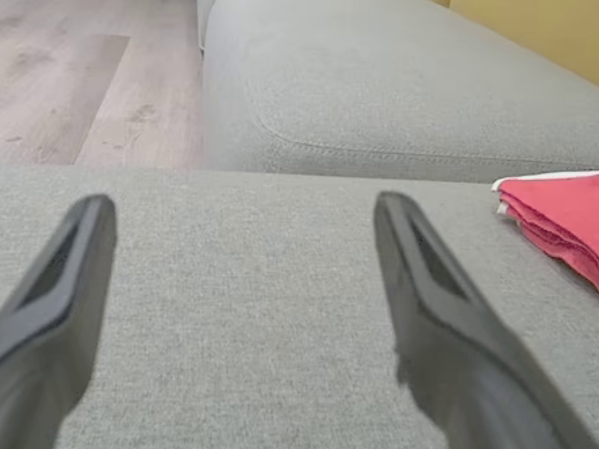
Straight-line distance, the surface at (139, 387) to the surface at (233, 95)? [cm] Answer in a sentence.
Measured in 3D, the distance from the surface at (139, 387) to the surface at (233, 95) is 61.6 centimeters.

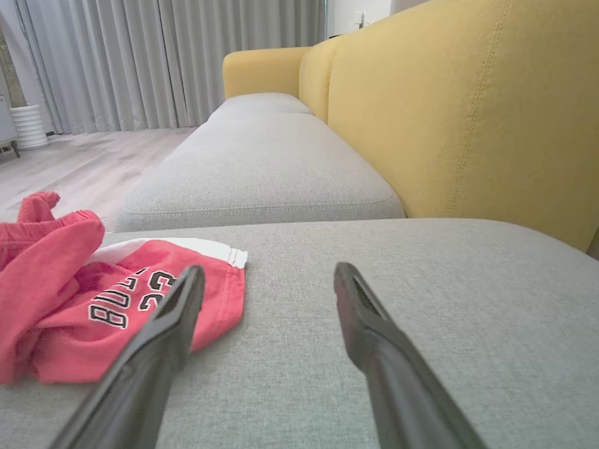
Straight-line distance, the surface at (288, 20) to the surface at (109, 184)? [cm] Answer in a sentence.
Measured in 3D, the distance from the surface at (288, 20) to the surface at (109, 184) is 240.0 centimeters.

